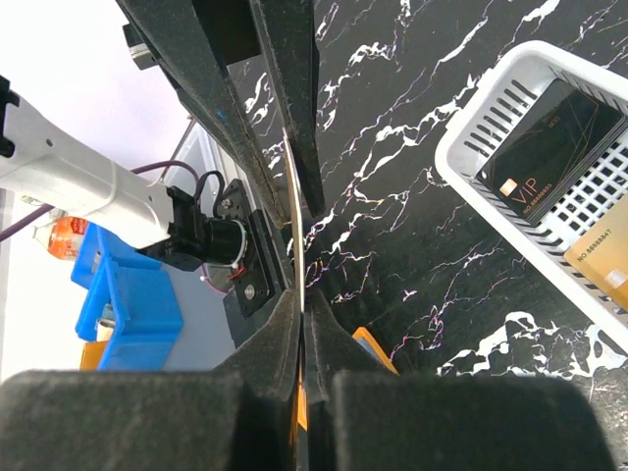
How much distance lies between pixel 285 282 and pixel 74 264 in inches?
25.46

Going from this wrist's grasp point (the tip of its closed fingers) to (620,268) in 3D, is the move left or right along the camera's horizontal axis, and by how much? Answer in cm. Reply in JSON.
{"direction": "right", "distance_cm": 18.2}

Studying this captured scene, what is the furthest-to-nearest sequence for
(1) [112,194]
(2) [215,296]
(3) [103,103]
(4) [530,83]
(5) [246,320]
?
(3) [103,103]
(2) [215,296]
(5) [246,320]
(1) [112,194]
(4) [530,83]

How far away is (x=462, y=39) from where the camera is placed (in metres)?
0.37

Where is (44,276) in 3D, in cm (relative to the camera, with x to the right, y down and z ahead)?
(-143.4, 21.7, 222.7)

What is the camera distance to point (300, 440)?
73mm

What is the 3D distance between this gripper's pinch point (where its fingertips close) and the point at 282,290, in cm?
37.4

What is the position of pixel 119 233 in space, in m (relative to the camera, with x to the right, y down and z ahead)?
(-0.213, -0.003, 0.462)

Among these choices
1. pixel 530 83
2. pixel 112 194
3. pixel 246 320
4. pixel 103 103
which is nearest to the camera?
pixel 530 83

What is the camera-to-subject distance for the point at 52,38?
591mm

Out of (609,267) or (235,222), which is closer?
(609,267)

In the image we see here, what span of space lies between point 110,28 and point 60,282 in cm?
189.3

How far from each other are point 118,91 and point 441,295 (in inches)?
24.20

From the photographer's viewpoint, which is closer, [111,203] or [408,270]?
[408,270]

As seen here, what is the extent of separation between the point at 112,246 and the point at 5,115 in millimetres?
467

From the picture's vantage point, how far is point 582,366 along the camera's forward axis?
0.888 ft

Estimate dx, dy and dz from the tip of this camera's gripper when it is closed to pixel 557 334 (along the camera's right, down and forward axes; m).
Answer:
(0.167, 0.045, 0.135)

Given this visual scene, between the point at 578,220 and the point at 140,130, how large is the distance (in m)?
0.72

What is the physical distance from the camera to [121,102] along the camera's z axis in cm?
71.1

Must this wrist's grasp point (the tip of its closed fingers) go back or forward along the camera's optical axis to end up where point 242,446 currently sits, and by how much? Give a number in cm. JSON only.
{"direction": "back", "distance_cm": 11.1}

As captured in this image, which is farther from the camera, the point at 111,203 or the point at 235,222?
the point at 235,222

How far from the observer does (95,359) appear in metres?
0.70

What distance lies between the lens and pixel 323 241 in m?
0.47

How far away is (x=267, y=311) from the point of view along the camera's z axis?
54.1cm

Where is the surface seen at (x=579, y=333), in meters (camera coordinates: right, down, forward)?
(0.172, 0.063, 0.274)

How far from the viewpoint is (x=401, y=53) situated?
0.42m

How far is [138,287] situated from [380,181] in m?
0.49
